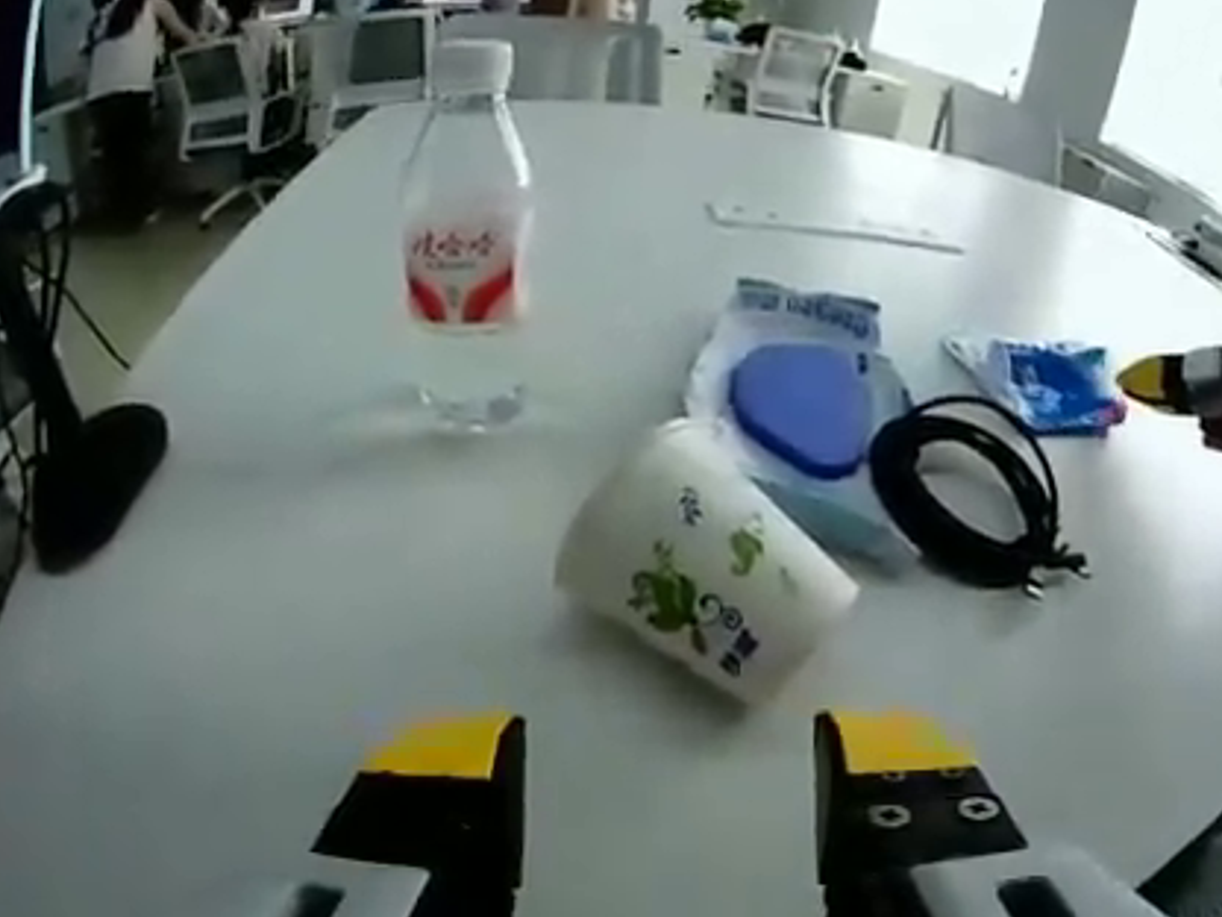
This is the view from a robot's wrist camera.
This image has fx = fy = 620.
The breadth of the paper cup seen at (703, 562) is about 8.0 cm.
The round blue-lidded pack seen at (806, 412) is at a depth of 30.6 cm.
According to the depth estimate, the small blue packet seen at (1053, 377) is 38.6 cm from the camera.
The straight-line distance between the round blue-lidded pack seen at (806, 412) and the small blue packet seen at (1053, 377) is 22.5 cm.
